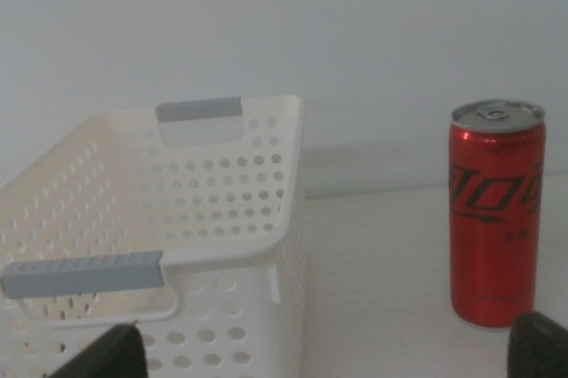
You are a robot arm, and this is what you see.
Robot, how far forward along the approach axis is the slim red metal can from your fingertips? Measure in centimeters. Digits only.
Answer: 22.5
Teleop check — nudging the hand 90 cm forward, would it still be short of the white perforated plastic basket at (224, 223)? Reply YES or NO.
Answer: NO
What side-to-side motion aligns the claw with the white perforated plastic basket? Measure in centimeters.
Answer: left: 8.0
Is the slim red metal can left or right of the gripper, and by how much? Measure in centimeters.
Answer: right: 10.7
